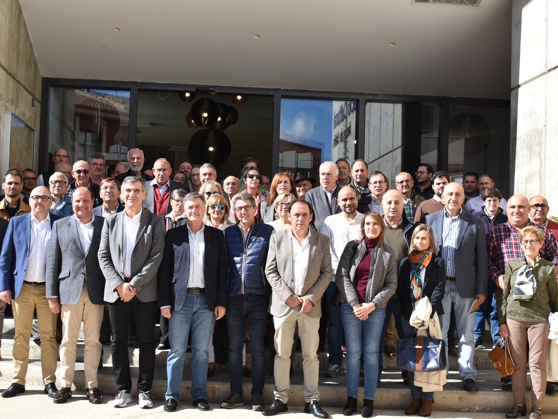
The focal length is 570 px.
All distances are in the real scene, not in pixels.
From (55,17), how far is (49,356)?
501 cm

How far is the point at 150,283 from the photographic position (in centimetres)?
480

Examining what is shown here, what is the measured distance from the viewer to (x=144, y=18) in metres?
7.97

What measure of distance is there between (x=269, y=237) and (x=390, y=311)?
4.14ft

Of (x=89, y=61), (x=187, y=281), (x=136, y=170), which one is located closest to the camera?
(x=187, y=281)

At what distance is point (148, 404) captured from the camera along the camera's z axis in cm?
473

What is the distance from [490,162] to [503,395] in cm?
540

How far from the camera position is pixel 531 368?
4910mm

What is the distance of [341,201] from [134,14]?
14.6 ft

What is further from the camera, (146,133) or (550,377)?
(146,133)

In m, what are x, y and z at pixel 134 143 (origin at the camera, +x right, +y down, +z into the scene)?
(-2.39, -1.08, 9.40)

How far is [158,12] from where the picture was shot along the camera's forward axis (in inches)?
310

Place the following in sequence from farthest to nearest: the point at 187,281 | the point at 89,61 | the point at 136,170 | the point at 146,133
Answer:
the point at 146,133, the point at 89,61, the point at 136,170, the point at 187,281

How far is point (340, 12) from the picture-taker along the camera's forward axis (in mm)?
7894

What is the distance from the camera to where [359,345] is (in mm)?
4867

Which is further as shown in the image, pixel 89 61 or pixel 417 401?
pixel 89 61

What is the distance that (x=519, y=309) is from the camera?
4.96m

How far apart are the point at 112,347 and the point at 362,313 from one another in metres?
2.13

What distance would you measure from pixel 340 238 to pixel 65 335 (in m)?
2.59

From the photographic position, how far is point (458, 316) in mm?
5231

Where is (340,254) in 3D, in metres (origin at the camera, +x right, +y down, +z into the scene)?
(0.56, 0.41, 5.23)

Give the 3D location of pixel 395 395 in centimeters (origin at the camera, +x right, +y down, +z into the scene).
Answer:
(102, 163, 503)

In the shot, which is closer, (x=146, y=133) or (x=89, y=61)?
(x=89, y=61)
